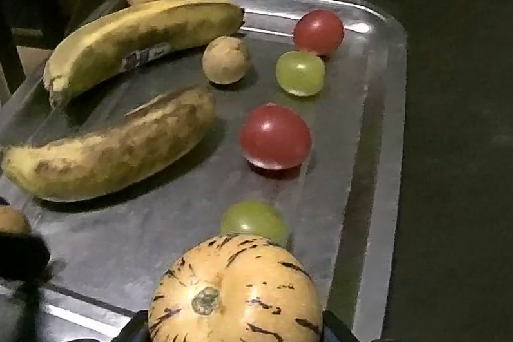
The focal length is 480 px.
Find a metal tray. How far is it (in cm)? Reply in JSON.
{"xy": [109, 247], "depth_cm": 20.6}
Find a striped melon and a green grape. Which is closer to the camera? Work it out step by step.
Striped melon: at (235, 319), depth ≈ 11.6 cm
Green grape: at (300, 69), depth ≈ 25.3 cm
Compare the depths: 11.6 < 25.3
Answer: striped melon
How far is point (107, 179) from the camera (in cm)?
20.5
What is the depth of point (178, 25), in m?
0.27
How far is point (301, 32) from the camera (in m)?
0.28
